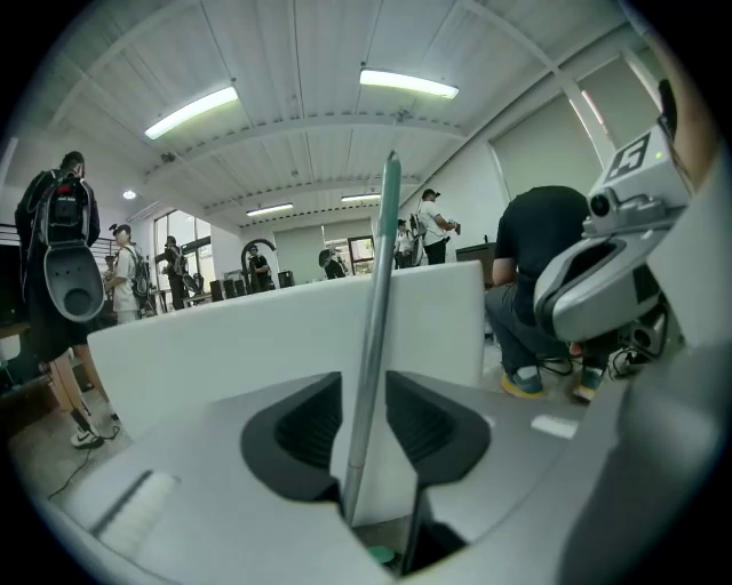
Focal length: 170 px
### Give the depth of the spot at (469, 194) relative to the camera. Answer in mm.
About 2667 millimeters from the camera.

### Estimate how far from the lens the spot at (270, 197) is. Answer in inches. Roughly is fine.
The spot at (270, 197) sits about 132 inches away.

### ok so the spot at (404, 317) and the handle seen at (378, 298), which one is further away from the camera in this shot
The spot at (404, 317) lies farther out.

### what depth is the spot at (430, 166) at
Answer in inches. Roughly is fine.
Looks like 126 inches.

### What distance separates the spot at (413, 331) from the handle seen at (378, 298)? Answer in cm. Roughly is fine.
Straight line: 6 centimeters.

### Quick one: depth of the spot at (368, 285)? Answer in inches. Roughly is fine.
Close to 6 inches.

